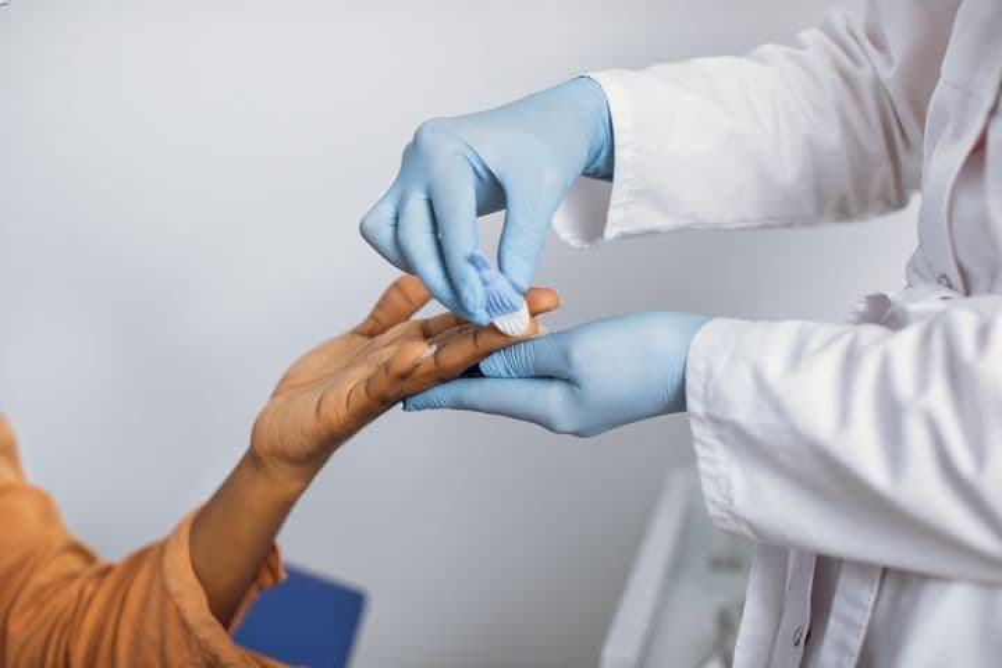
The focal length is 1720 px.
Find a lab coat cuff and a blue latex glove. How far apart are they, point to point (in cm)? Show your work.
Lab coat cuff: pixel (706, 420), depth ~ 103.4 cm
Blue latex glove: pixel (582, 375), depth ~ 106.5 cm
Difference across the image ~ 7.8 cm
Depth difference = 106.5 - 103.4 = 3.1 cm
Total distance = sqrt(difference across the image**2 + depth difference**2) = sqrt(7.8**2 + 3.1**2) = 8.4 cm
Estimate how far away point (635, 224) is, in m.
1.25
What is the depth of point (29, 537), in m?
1.30
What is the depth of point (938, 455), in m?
0.96
